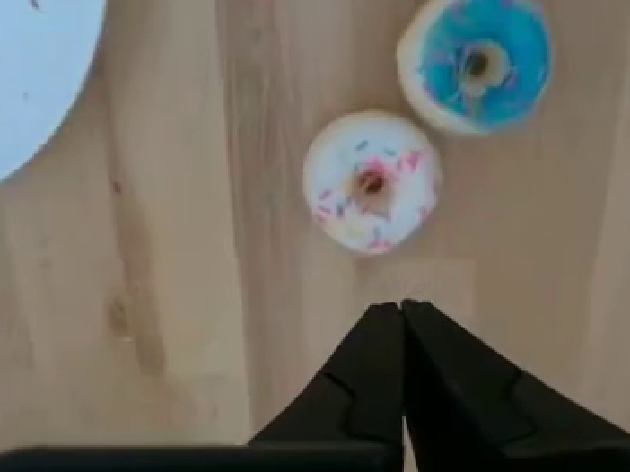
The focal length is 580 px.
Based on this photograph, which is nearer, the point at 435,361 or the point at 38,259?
the point at 435,361

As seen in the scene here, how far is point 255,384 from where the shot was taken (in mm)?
260

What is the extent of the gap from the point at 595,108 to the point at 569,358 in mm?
106

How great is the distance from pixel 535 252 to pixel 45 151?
0.19 meters

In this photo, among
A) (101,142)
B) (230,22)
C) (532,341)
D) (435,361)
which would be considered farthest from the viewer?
(532,341)

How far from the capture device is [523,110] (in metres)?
0.18

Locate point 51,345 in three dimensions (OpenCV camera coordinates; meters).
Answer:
(-0.115, 0.047, 0.259)

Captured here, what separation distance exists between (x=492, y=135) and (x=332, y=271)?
81 mm

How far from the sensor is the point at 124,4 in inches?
7.80

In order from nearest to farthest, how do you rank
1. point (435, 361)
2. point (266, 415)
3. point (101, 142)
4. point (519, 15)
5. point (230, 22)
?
point (435, 361)
point (519, 15)
point (230, 22)
point (101, 142)
point (266, 415)

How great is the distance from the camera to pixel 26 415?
276 mm

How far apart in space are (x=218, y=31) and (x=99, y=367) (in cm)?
15.5

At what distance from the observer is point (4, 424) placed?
280 millimetres

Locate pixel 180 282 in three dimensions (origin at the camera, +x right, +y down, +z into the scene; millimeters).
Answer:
(-55, 19, 241)

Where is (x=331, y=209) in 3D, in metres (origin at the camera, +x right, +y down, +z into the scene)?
(0.006, -0.009, 0.200)

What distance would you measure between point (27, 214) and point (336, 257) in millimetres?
123

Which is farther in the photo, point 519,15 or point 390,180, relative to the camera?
point 390,180

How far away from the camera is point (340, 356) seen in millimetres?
81

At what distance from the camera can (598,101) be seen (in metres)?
0.20

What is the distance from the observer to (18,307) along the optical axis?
9.91 inches

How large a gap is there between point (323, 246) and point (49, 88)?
11.3 centimetres

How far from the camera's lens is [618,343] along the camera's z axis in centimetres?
23.8

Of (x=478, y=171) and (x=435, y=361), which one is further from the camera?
(x=478, y=171)
